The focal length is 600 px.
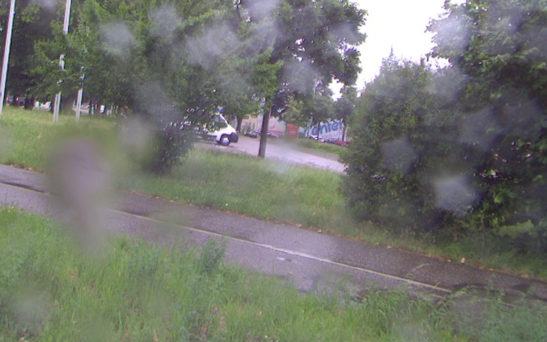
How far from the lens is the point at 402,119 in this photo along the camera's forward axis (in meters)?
9.55

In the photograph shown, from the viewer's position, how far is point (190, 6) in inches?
500

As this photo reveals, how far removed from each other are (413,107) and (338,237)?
7.63 feet

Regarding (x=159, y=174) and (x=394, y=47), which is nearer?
(x=394, y=47)

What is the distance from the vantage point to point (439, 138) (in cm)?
957

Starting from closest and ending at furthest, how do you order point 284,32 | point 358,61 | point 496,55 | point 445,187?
point 496,55 < point 445,187 < point 284,32 < point 358,61

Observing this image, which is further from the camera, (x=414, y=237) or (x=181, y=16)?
(x=181, y=16)

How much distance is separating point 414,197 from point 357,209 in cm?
126

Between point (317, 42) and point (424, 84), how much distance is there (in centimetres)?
939

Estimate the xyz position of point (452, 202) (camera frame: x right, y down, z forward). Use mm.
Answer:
(2675, 452, 9460)

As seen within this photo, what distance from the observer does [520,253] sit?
9.32m

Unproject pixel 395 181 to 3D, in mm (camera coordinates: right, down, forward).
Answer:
(1895, 154, 9715)

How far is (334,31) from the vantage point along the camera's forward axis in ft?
63.5

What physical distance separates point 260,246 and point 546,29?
191 inches

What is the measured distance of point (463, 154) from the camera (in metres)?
9.56

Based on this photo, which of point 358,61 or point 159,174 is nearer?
point 159,174

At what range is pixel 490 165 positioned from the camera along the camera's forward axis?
10278 mm

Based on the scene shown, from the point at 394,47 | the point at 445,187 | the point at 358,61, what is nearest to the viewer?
the point at 445,187

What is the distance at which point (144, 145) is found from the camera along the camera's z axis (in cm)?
1347

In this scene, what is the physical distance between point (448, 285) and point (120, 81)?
288 inches

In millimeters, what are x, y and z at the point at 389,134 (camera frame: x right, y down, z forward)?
(1817, -569, 9796)

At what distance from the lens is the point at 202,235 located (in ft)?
26.2

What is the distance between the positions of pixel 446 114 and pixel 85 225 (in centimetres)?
570
